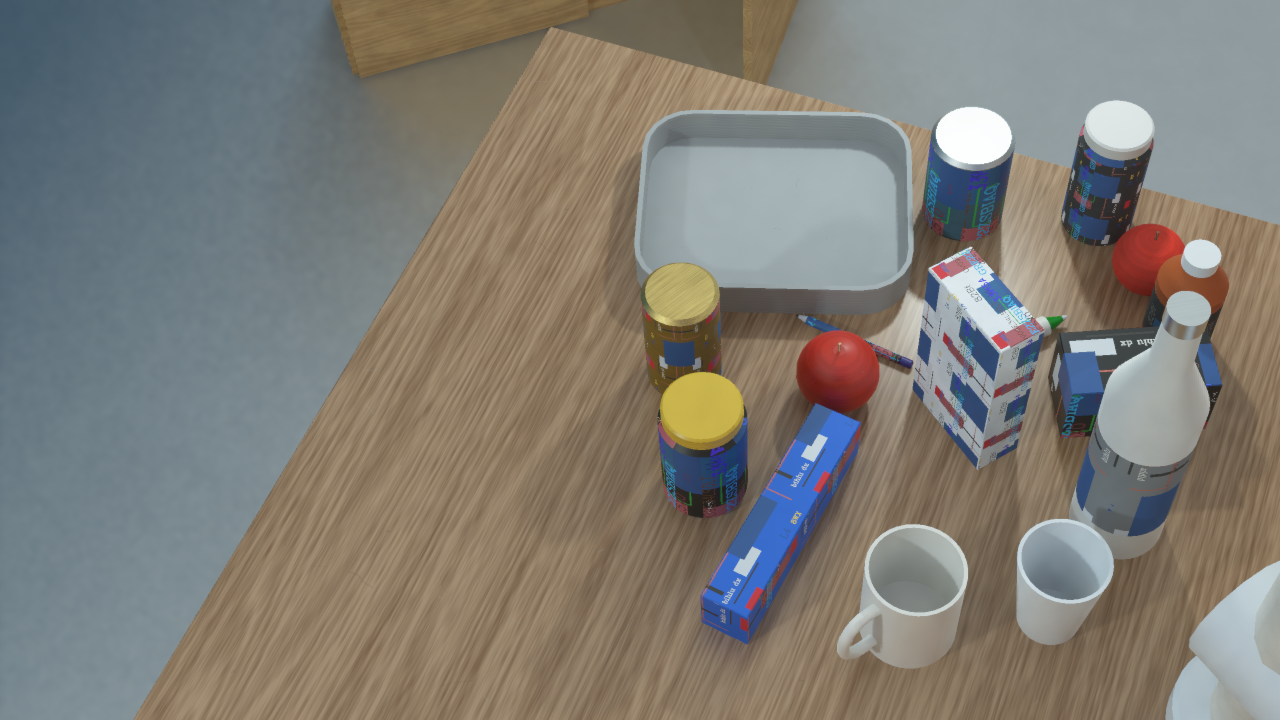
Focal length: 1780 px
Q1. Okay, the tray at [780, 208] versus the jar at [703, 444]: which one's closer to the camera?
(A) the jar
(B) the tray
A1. (A) the jar

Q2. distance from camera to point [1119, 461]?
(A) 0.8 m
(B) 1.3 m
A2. (B) 1.3 m

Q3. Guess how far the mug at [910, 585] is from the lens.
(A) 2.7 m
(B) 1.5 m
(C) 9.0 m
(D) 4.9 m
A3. (B) 1.5 m

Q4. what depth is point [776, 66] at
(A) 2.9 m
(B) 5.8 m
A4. (A) 2.9 m

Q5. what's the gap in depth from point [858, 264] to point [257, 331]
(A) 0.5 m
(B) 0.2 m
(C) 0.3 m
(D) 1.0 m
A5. (D) 1.0 m

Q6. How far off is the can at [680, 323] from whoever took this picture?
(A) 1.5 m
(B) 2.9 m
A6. (A) 1.5 m

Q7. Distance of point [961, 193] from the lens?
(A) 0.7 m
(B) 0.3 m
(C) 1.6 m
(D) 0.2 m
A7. (C) 1.6 m

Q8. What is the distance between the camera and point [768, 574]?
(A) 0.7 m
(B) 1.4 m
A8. (B) 1.4 m

